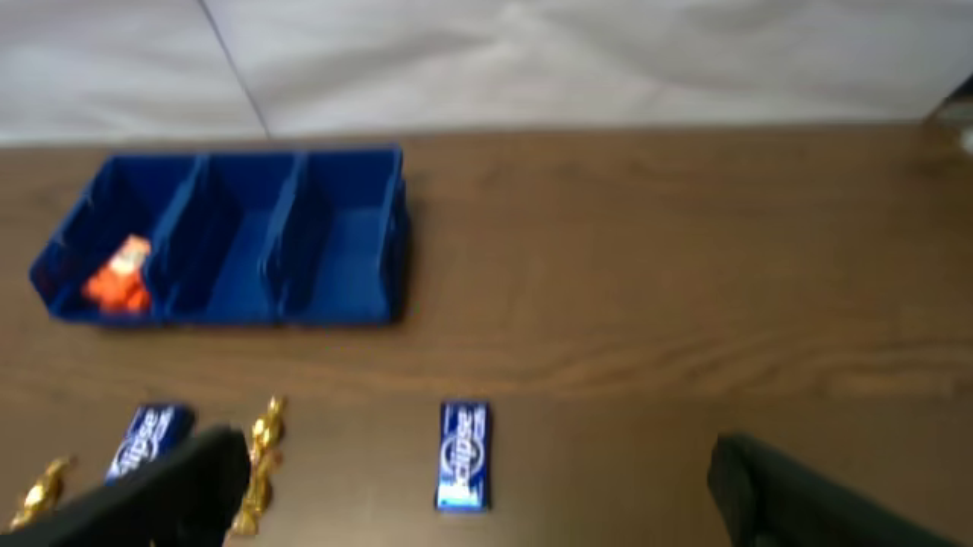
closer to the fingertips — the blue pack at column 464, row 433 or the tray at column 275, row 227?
the blue pack
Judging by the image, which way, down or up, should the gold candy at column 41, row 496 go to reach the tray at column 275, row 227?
up
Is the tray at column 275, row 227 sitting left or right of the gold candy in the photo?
right
